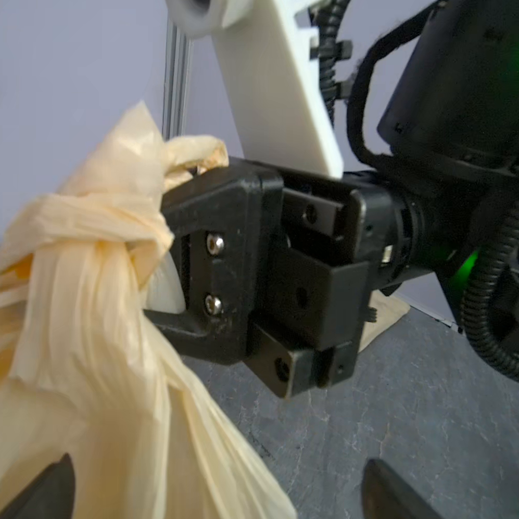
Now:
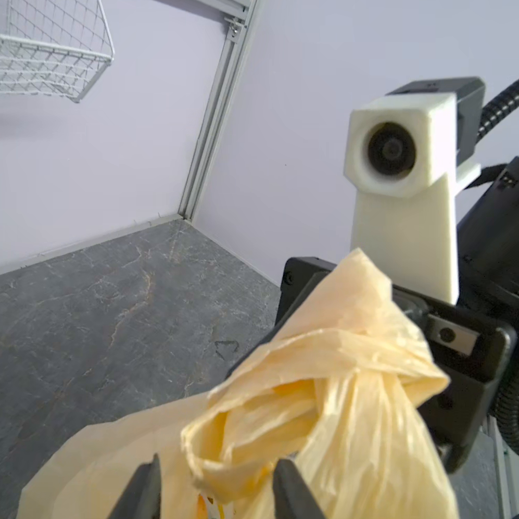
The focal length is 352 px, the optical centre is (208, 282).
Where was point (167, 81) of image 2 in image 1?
[109, 20]
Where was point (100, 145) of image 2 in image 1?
[45, 108]
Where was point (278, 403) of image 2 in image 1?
moved
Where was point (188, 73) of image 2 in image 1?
[133, 7]
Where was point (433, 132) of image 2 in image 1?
out of view
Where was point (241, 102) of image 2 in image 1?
hidden
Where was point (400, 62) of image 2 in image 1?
out of view
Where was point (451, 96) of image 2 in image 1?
out of view
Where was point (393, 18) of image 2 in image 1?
out of view
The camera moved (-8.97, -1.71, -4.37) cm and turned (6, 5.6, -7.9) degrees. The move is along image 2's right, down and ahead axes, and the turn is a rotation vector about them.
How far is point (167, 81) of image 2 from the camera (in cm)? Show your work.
Same point in image 1: (109, 20)
Lens distortion: small, but non-square pixels can throw off triangulation
Depth ≈ 61.8 cm
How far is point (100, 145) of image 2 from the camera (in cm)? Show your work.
Same point in image 1: (45, 108)
Lens distortion: small, but non-square pixels can throw off triangulation
Depth ≈ 57.5 cm
